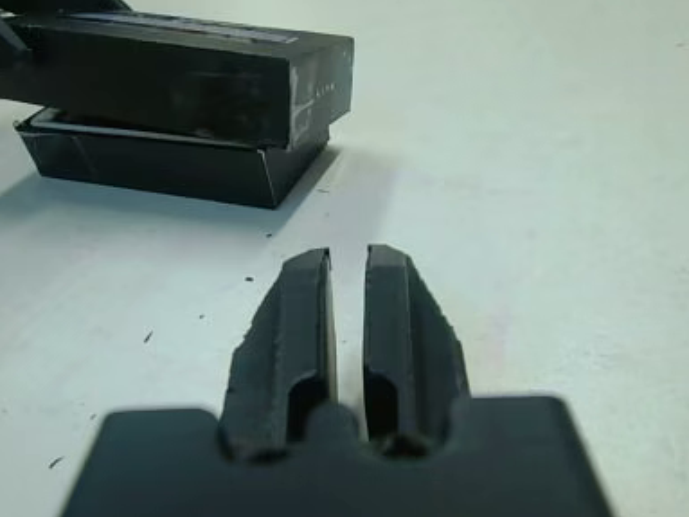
nearer of the spot at x=652, y=406 and the spot at x=177, y=134	The spot at x=652, y=406
camera range to the spot at x=644, y=298	13.4 cm
distance between the spot at x=652, y=406 and the spot at x=177, y=134	16.2 cm
closer to camera (the spot at x=578, y=53 vs the spot at x=571, y=258)	The spot at x=571, y=258
depth of the spot at x=103, y=366	13.2 cm
the spot at x=621, y=247 distance from lens	14.9 cm
3D distance between the spot at x=644, y=298 and the spot at x=103, y=366	13.7 cm
